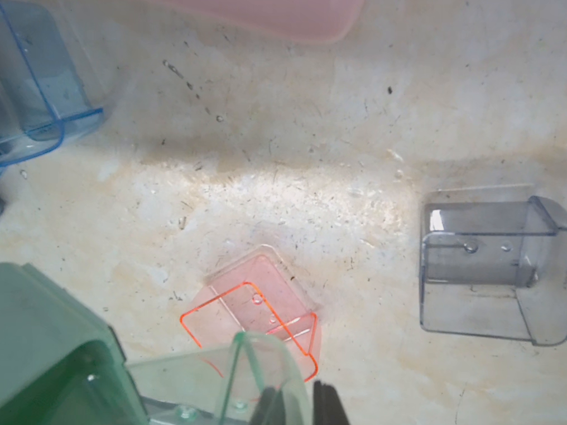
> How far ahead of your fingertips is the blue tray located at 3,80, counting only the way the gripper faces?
11.5 centimeters
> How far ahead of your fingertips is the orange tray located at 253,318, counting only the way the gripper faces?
10.2 centimeters
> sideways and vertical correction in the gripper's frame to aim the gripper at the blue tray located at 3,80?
left 14.2 centimeters / up 4.9 centimeters
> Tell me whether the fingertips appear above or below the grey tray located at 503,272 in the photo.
below
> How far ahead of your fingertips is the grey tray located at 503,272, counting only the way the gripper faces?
8.4 centimeters
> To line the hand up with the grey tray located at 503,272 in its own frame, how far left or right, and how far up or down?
right 9.8 centimeters / down 3.1 centimeters
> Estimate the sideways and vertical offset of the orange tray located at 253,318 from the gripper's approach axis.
left 2.9 centimeters / down 7.8 centimeters
